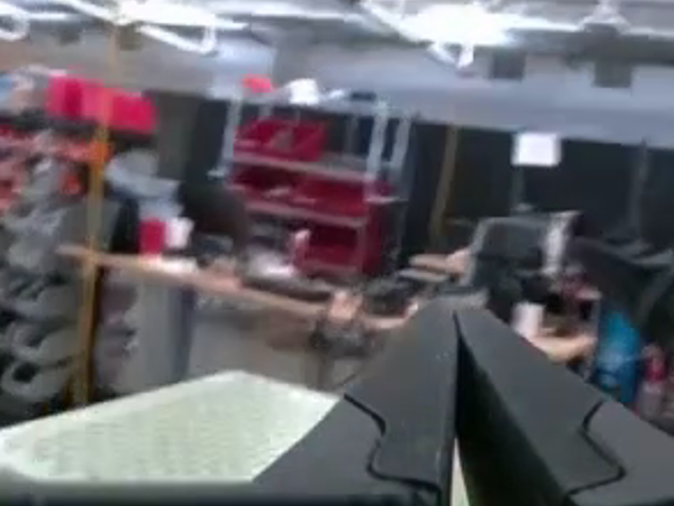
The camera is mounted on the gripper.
1. From this vantage point, how far off is the spot at pixel column 497, row 248? Answer in metres. Format: JSON
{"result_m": 3.20}
2. I'm checking: the spot at pixel column 305, row 132 further than 6 m from the camera? Format: JSON
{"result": false}
3. What distance separates the spot at pixel column 416, row 174 from the camera? Answer in metres. Format: JSON
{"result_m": 4.44}
4. What's the camera depth reading for the spot at pixel column 114, row 239? Answer in metres. Format: JSON
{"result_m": 2.73}
5. For this image, is the spot at pixel column 354, row 197 less than 1.9 m away from the camera? Format: JSON
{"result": false}
6. From the camera, how far is the spot at pixel column 437, row 243? Answer in metres. Format: JSON
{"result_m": 4.31}
7. Tell me the distance between the spot at pixel column 483, row 10 and the spot at pixel column 305, row 132. Answer in metres. Format: JSON
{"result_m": 1.32}
